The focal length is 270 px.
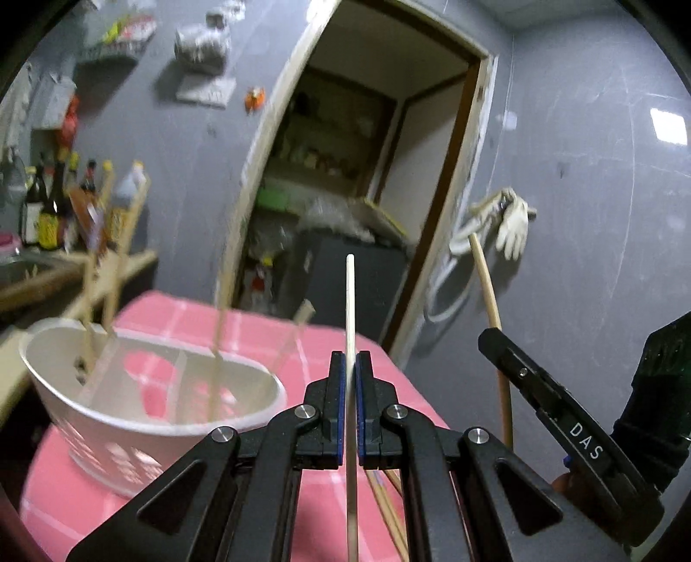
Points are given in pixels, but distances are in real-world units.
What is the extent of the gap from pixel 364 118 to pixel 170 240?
6.133 ft

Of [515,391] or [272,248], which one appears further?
[272,248]

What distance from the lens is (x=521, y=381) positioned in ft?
0.382

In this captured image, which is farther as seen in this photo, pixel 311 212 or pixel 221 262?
pixel 311 212

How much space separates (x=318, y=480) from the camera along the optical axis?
0.695 feet

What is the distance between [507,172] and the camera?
0.807 m

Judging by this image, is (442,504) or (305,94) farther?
(305,94)

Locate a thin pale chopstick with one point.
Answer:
(350, 329)

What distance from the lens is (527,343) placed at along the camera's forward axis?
66.1 cm

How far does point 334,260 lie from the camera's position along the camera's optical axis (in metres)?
1.218

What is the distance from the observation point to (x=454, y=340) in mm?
951

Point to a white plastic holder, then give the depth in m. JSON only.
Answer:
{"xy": [164, 427], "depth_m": 0.095}

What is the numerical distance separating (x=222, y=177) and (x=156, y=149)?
240 millimetres

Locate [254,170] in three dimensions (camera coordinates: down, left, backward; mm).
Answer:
(-350, 267, -675)

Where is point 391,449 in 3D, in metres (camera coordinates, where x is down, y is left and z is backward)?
(0.045, -0.013, -0.065)

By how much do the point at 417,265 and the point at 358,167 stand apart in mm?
1322

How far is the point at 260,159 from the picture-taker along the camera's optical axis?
0.673m

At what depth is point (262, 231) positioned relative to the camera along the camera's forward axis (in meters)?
1.923

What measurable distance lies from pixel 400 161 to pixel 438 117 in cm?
44.7
